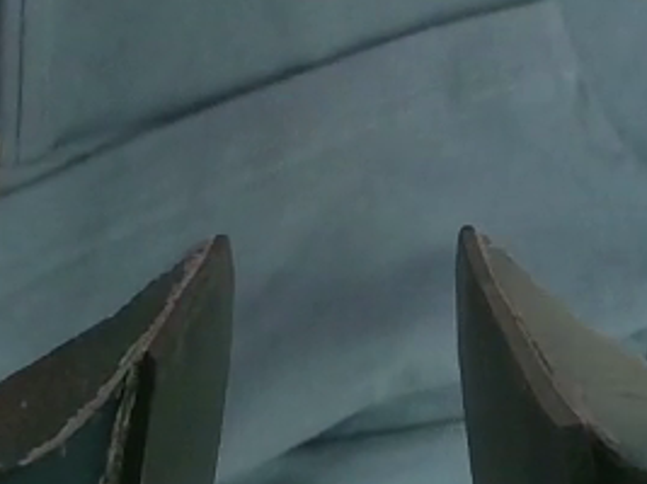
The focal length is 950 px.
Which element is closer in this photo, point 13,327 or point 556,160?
point 13,327

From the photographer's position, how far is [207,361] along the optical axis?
0.125 m

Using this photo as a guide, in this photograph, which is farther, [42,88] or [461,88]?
[461,88]

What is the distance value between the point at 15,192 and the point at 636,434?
188 millimetres

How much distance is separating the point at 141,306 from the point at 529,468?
1.93 inches

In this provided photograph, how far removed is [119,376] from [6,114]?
158mm

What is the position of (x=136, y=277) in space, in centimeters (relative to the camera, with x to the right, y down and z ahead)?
(-4.7, 0.8, 24.3)

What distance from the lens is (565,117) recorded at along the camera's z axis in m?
0.294

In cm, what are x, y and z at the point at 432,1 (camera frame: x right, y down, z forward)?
(3.3, -7.3, 28.2)

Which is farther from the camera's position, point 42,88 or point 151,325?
point 42,88

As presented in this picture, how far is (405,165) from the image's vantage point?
27.7 cm

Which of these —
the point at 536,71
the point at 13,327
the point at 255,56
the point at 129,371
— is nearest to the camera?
the point at 129,371

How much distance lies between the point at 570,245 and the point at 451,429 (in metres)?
0.068

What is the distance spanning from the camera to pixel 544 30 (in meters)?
0.288

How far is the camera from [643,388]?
88 mm

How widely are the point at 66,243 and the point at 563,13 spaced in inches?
6.68

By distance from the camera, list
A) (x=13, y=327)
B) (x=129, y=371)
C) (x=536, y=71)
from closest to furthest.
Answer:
1. (x=129, y=371)
2. (x=13, y=327)
3. (x=536, y=71)

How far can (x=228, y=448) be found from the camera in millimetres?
252

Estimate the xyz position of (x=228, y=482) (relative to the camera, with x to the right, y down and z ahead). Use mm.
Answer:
(-25, 63, 260)

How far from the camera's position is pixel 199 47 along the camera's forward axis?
25.3 centimetres

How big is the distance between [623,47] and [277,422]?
0.546ft

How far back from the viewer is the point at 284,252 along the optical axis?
10.49 inches

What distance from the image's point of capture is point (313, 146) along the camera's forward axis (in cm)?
26.9
